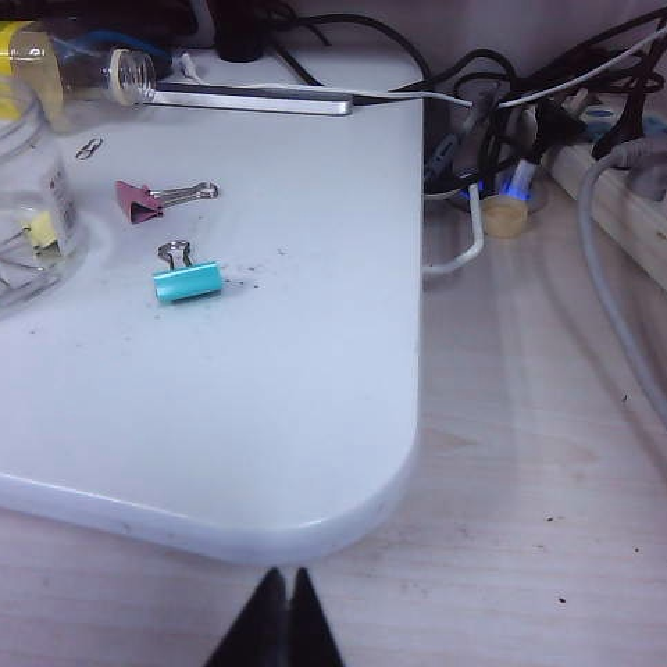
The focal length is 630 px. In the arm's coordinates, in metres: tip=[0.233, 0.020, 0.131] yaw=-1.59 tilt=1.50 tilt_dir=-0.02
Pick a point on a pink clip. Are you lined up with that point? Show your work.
Pink clip: pixel (138, 202)
Spot straight below the gripper: below the picture
Gap right in the picture ≈ -0.100 m
Gap up in the picture ≈ 0.230 m
Picture right, in the arm's axes = (cos(yaw), sin(yaw)) = (cos(-1.59), sin(-1.59)) = (-0.019, -1.000)
Picture up, in the arm's axes = (-sin(yaw), cos(yaw)) = (1.000, -0.019)
Move = gap right * picture right + gap up * picture up = -0.100 * (-0.019, -1.000) + 0.230 * (1.000, -0.019) = (0.232, 0.096) m
New position = tip + move = (0.233, 0.020) + (0.232, 0.096) = (0.465, 0.116) m
Length of the move = sqrt(0.232^2 + 0.096^2) = 0.251 m
Lined up (within 0.02 m)? 0.251 >= 0.02, so no
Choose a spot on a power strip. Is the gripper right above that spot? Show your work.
Power strip: pixel (660, 246)
Spot straight below the gripper: below the picture
Gap right in the picture ≈ 0.180 m
Gap up in the picture ≈ 0.271 m
Picture right, in the arm's axes = (cos(yaw), sin(yaw)) = (cos(-1.59), sin(-1.59)) = (-0.019, -1.000)
Picture up, in the arm's axes = (-sin(yaw), cos(yaw)) = (1.000, -0.019)
Move = gap right * picture right + gap up * picture up = 0.180 * (-0.019, -1.000) + 0.271 * (1.000, -0.019) = (0.268, -0.185) m
New position = tip + move = (0.233, 0.020) + (0.268, -0.185) = (0.501, -0.165) m
Length of the move = sqrt(0.268^2 + (-0.185)^2) = 0.326 m
Lined up (within 0.02 m)? 0.326 >= 0.02, so no
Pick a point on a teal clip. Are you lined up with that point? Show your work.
Teal clip: pixel (188, 282)
Spot straight below the gripper: below the picture
Gap right in the picture ≈ -0.060 m
Gap up in the picture ≈ 0.161 m
Picture right, in the arm's axes = (cos(yaw), sin(yaw)) = (cos(-1.59), sin(-1.59)) = (-0.019, -1.000)
Picture up, in the arm's axes = (-sin(yaw), cos(yaw)) = (1.000, -0.019)
Move = gap right * picture right + gap up * picture up = -0.060 * (-0.019, -1.000) + 0.161 * (1.000, -0.019) = (0.162, 0.057) m
New position = tip + move = (0.233, 0.020) + (0.162, 0.057) = (0.395, 0.077) m
Length of the move = sqrt(0.162^2 + 0.057^2) = 0.172 m
Lined up (within 0.02 m)? 0.172 >= 0.02, so no
